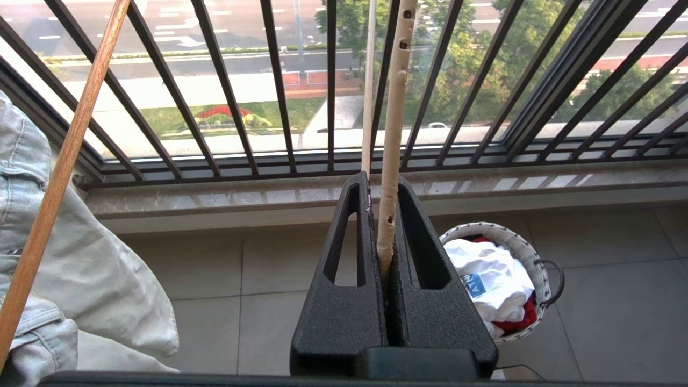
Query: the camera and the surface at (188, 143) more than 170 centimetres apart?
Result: No.
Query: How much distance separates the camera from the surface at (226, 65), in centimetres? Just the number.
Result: 80.2
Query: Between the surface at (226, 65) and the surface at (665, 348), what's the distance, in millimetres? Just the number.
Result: 1760
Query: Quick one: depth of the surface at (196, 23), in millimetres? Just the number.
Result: 690
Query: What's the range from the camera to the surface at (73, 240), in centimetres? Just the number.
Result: 50.2
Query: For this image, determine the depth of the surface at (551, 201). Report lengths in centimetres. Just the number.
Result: 140.0
